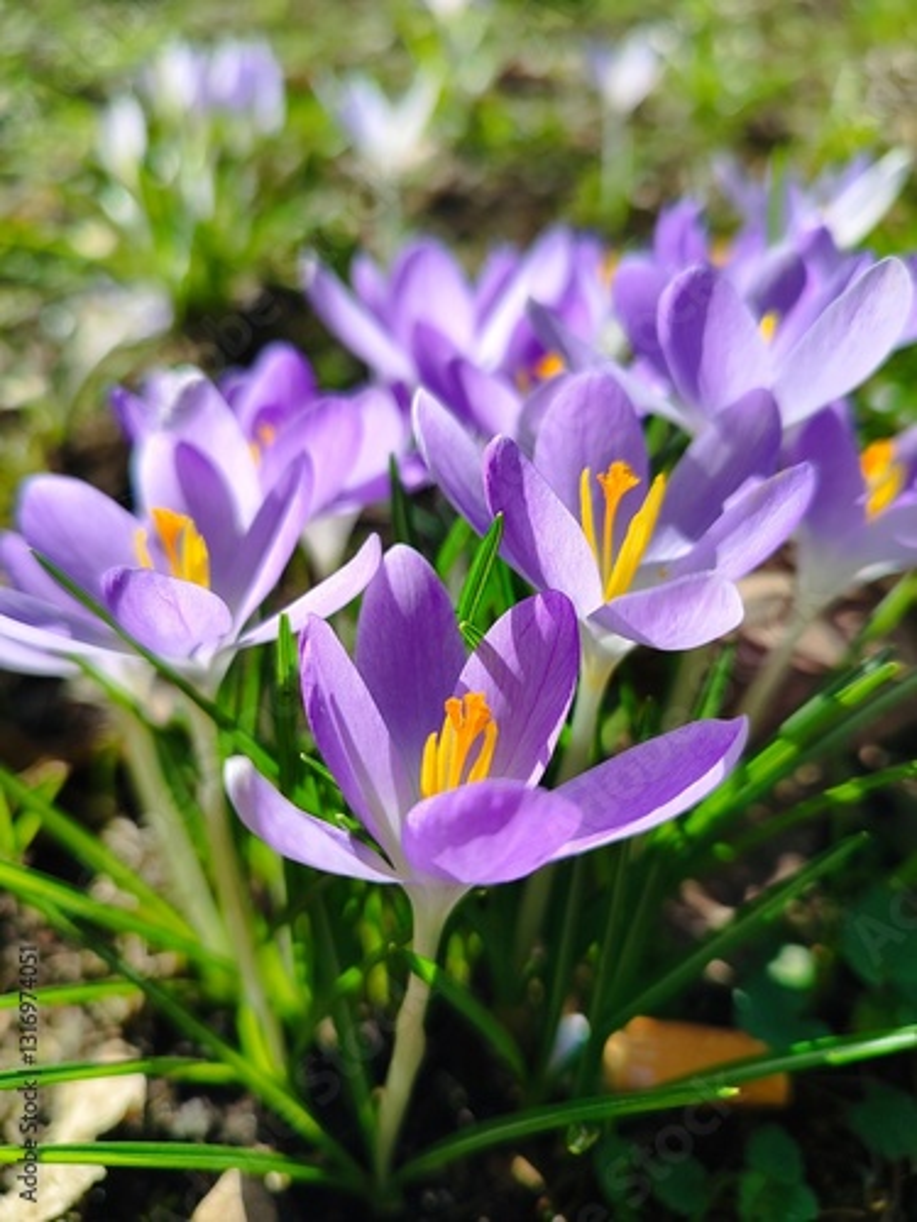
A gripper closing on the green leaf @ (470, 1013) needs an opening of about 3 mm.
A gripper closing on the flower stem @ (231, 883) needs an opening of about 3 mm.
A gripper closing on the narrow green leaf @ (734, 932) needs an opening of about 3 mm.
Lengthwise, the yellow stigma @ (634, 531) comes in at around 17 mm.
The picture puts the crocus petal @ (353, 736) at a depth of 231 mm.
